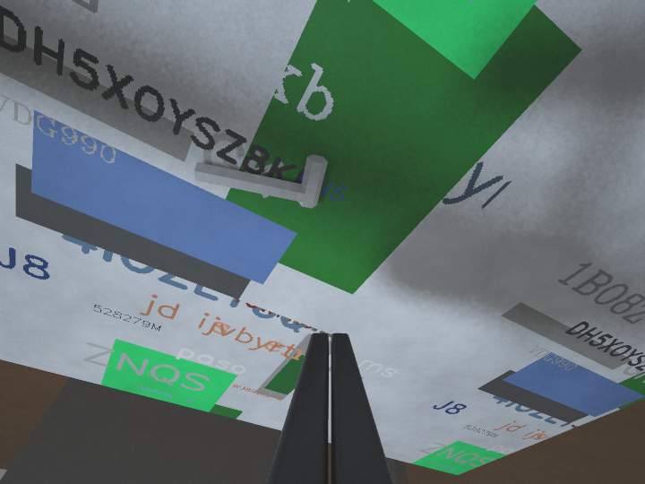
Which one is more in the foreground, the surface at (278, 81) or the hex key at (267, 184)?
the surface at (278, 81)
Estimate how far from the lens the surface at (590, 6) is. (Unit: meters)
0.115 m
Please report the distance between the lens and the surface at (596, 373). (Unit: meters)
0.261 m
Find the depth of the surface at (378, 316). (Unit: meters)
0.220 m
